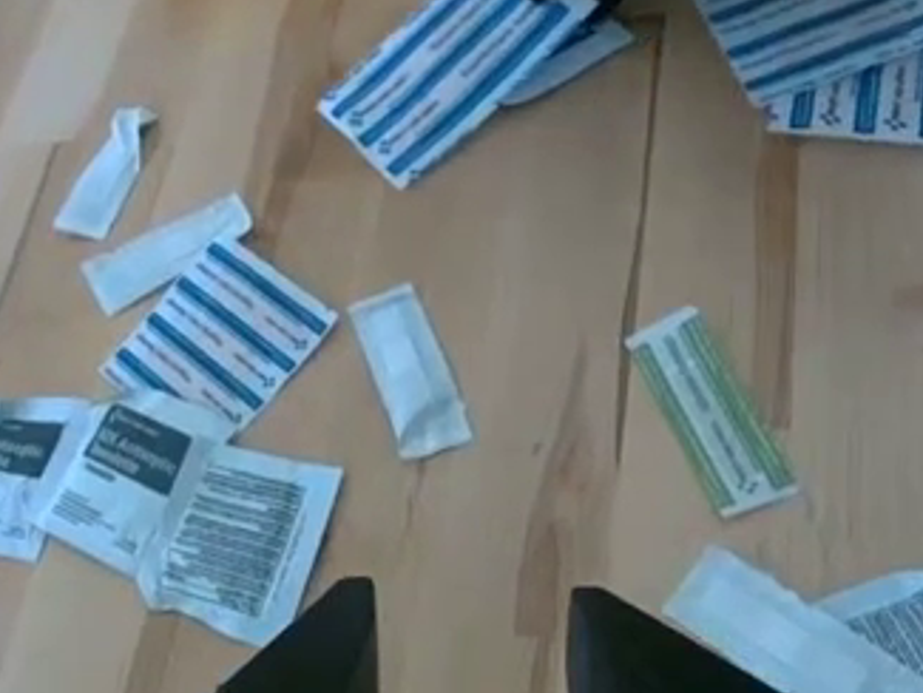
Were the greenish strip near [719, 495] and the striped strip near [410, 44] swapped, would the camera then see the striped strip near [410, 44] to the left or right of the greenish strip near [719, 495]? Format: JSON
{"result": "right"}
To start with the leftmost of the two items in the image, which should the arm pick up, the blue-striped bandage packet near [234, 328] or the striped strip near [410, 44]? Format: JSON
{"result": "the blue-striped bandage packet"}
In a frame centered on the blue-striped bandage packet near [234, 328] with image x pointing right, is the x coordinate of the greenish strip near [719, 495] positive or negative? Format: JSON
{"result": "positive"}
